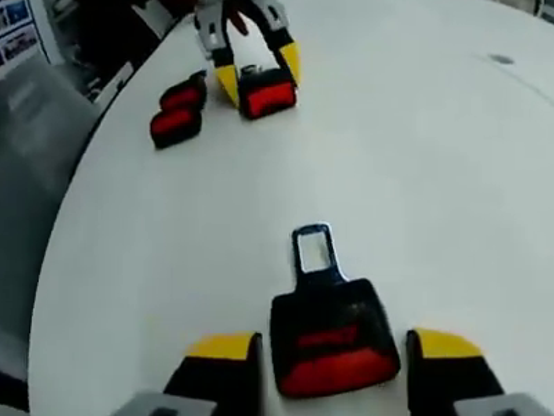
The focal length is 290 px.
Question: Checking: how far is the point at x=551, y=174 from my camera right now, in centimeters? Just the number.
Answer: 14.7

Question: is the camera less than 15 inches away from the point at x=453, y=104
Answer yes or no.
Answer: yes

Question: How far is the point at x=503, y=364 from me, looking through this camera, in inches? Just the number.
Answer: 3.6

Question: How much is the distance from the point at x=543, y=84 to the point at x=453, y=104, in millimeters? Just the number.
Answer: 178

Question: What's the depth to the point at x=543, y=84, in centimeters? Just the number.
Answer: 23.0

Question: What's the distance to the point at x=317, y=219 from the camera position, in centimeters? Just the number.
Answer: 17.7

